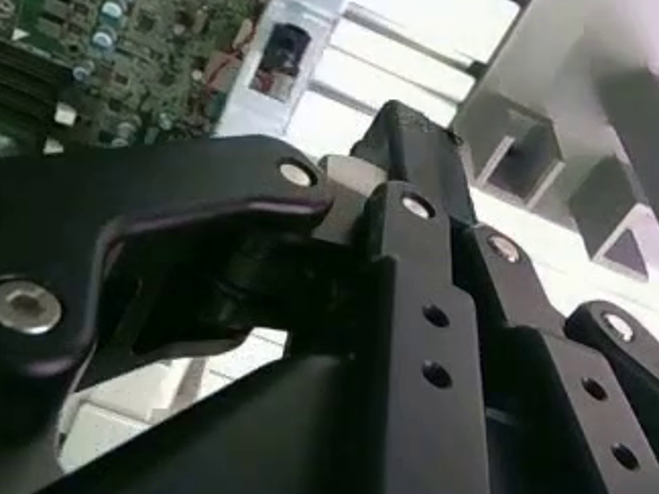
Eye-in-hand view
Of the two, the surface at (267, 242) and the surface at (226, 70), the farther is the surface at (226, 70).
As for the surface at (116, 186) and the surface at (149, 458), the farther away is the surface at (116, 186).
As the crow flies, the surface at (149, 458) to the surface at (267, 242) is 4.4 centimeters.
Out of the surface at (505, 25) and the surface at (153, 377), closest to the camera is the surface at (153, 377).
